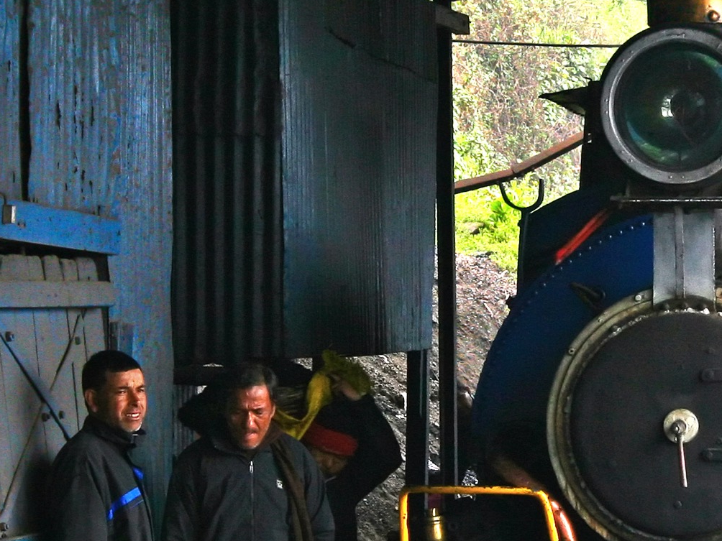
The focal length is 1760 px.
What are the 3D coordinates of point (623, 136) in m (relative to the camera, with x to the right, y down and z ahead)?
(0.83, -0.43, 5.59)

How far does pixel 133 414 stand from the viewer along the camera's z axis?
5.51 metres

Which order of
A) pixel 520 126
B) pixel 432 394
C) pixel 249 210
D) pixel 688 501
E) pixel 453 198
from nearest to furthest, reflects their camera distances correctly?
1. pixel 688 501
2. pixel 249 210
3. pixel 453 198
4. pixel 432 394
5. pixel 520 126

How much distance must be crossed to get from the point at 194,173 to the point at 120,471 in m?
2.38

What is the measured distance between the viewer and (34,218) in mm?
5565

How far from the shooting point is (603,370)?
5687mm

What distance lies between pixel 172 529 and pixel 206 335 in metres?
1.91

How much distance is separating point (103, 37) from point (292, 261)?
1.77m

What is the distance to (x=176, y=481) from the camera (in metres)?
5.80

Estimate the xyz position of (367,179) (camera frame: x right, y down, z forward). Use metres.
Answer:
(0.04, -0.45, 8.88)

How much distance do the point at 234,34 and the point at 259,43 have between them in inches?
4.4

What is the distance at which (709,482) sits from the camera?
18.2 feet

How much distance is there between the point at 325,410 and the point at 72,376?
1.28 meters

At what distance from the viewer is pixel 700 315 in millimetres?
5588

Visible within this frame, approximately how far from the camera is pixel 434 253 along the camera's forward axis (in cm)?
1050

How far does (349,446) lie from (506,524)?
903mm

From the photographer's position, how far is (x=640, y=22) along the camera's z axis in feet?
109

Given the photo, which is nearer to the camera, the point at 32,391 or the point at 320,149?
the point at 32,391

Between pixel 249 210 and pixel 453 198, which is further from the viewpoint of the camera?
pixel 453 198

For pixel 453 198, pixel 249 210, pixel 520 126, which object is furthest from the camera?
pixel 520 126

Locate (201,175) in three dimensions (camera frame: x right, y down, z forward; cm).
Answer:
(-66, -39, 760)

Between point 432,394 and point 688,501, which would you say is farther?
point 432,394

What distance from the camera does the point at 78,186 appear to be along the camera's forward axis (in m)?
5.93
